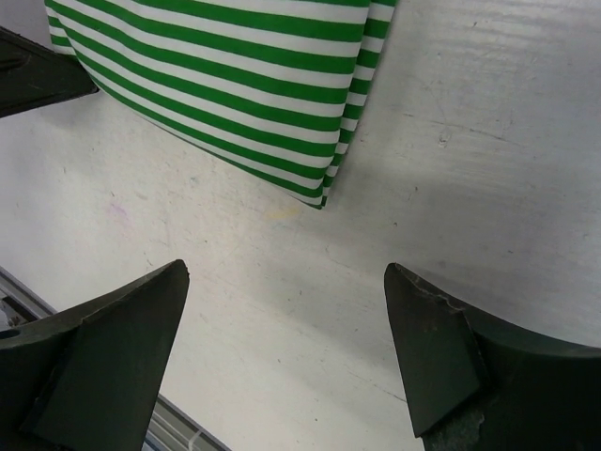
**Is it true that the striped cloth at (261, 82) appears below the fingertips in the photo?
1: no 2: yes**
1

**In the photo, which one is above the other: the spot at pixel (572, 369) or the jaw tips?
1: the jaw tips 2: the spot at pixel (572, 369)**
1

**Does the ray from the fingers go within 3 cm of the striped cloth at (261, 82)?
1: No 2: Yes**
1

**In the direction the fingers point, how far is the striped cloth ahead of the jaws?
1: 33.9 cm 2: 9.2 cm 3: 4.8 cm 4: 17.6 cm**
3

